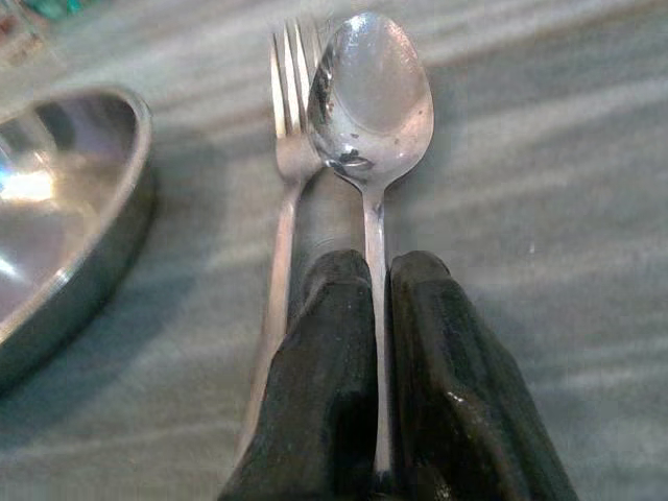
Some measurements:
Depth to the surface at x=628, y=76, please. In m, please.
0.123
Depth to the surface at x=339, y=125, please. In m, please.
0.133
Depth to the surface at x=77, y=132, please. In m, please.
0.168
